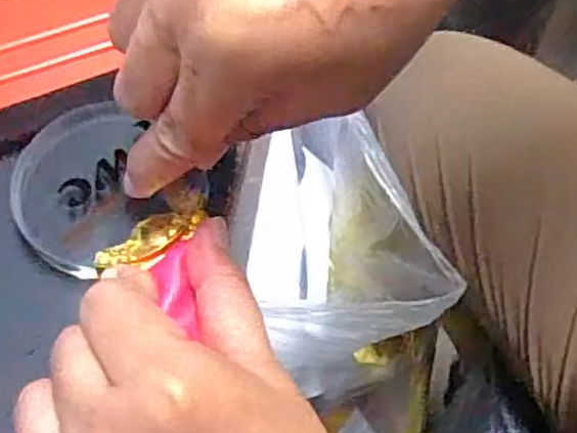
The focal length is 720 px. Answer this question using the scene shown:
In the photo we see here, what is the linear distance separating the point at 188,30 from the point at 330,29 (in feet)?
0.117

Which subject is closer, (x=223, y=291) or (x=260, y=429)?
(x=260, y=429)

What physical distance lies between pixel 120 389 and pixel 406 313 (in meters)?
0.294

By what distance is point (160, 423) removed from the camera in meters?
0.168

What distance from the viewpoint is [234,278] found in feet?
0.756

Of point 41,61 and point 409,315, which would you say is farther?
point 409,315

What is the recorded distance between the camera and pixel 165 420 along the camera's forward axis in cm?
16.8

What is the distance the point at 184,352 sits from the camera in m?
0.179

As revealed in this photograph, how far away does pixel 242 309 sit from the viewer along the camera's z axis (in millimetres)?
225

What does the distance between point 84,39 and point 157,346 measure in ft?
0.534

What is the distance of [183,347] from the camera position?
0.181 m

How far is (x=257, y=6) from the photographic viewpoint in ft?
0.560

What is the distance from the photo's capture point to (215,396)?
0.574 feet

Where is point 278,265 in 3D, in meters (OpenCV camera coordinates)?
(-0.008, 0.037, 0.544)

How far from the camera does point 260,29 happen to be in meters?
0.171

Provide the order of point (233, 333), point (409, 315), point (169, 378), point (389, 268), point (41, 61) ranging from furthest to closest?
point (389, 268) > point (409, 315) > point (41, 61) > point (233, 333) > point (169, 378)

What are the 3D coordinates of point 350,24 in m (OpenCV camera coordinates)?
(0.015, -0.047, 0.177)

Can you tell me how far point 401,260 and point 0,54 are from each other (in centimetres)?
30.9

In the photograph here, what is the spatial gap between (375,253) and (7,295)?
1.011ft

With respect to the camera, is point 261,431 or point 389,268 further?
point 389,268

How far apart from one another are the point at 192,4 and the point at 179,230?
0.095m

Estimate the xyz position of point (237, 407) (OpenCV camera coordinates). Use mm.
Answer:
(-13, 47, 178)

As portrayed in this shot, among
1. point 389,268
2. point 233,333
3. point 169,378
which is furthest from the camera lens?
point 389,268
